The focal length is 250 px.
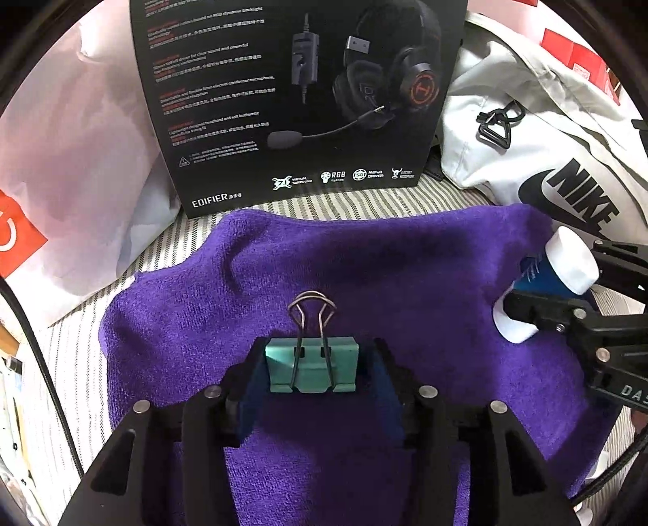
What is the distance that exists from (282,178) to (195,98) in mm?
87

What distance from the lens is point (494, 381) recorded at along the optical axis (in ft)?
0.367

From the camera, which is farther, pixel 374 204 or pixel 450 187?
pixel 450 187

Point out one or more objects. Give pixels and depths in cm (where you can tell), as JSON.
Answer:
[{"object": "white plastic bag", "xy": [81, 141]}, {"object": "purple towel", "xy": [405, 275], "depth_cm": 14.4}]

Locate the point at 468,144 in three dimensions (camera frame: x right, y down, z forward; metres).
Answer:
(0.130, -0.119, 0.165)

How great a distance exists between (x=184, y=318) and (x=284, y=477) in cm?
9.0

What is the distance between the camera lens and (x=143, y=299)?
10.1 centimetres

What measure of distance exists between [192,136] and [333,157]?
0.327 ft

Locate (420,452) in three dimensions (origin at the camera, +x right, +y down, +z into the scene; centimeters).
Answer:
(2.7, 4.5, 5.0)

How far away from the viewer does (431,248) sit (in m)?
0.142

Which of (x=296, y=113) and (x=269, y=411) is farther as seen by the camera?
(x=296, y=113)

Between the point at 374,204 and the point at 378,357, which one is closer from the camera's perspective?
the point at 378,357

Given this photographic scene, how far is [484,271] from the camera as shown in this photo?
152 millimetres

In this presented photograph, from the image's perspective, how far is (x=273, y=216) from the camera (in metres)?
0.132

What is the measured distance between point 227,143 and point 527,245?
0.808 feet

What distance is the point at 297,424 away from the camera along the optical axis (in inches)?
4.02

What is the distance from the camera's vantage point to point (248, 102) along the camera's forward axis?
0.114 m

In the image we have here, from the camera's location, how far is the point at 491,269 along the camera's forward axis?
15.3 cm
